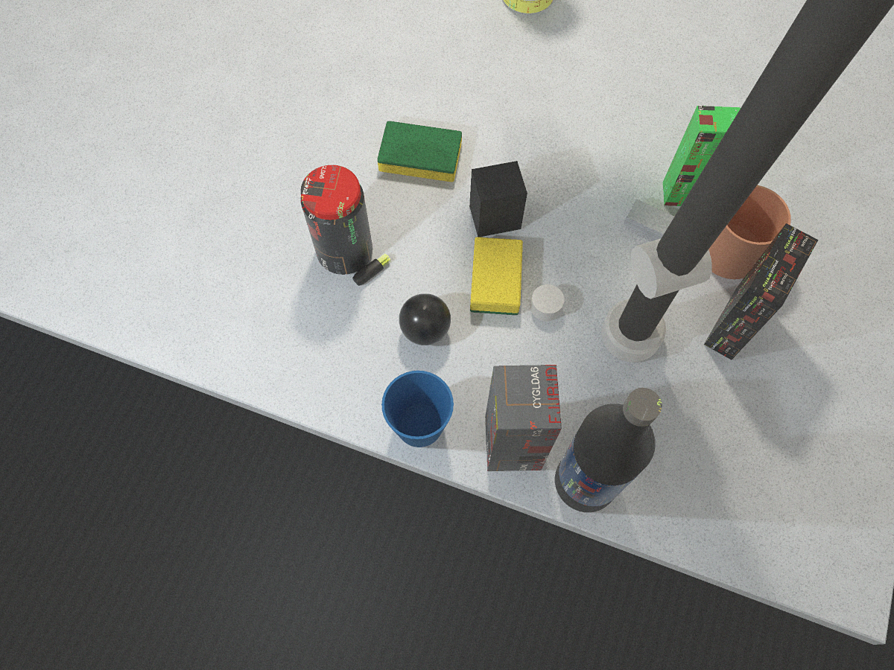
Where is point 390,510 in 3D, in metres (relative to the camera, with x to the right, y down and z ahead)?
(-0.111, 0.347, 1.541)

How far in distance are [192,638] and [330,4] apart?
45.22 inches

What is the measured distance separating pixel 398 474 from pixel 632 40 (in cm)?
90.9

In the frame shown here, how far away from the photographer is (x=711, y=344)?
1.008 m

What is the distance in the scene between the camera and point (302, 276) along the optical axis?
3.466 ft

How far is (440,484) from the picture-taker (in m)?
1.562

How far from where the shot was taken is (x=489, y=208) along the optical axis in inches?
40.08

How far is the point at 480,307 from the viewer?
102.0cm

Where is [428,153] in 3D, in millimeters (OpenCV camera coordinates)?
(-26, -257, 1103)

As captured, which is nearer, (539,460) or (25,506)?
(539,460)

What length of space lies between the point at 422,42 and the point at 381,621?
3.371ft

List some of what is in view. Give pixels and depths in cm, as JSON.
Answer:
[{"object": "cap", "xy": [547, 302], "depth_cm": 101.5}, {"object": "box", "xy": [497, 198], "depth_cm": 100.0}]

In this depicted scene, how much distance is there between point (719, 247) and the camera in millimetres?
1015

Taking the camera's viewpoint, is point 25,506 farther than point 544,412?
Yes

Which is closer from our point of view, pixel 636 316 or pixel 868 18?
pixel 868 18

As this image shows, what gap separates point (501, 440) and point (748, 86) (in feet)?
2.402

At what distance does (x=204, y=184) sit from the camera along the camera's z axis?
3.654 feet

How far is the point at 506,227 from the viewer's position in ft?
3.517
